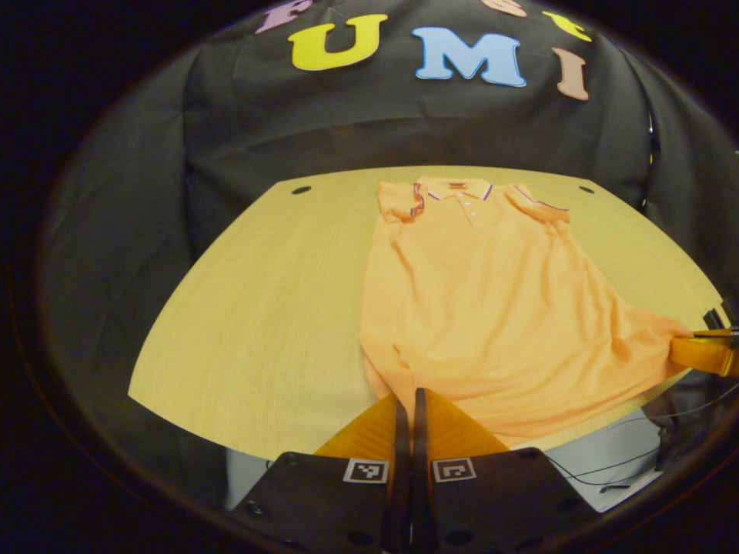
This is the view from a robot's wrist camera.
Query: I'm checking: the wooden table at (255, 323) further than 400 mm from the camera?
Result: no
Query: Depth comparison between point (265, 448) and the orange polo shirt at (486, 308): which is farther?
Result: the orange polo shirt at (486, 308)
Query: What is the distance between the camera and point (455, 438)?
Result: 83 mm
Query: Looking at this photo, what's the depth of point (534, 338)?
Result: 198 mm
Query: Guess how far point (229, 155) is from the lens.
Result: 761 mm
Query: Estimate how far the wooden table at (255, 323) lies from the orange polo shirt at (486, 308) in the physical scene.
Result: 280 mm
